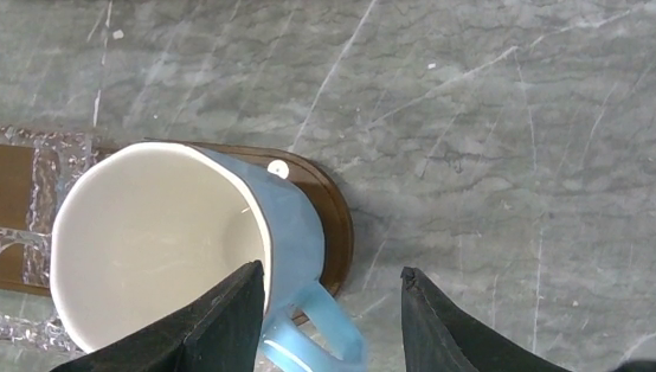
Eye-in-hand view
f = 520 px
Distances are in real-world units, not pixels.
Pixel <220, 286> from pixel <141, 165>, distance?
Around 0.075 m

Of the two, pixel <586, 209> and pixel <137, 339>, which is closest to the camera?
Pixel <137, 339>

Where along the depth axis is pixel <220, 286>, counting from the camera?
Around 0.126 m

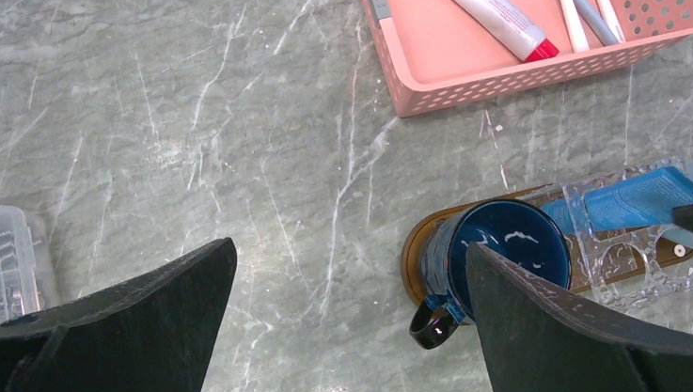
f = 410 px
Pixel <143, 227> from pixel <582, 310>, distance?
Around 0.354 m

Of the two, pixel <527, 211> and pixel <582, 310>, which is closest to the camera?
Pixel <582, 310>

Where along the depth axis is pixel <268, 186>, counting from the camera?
Around 0.370 m

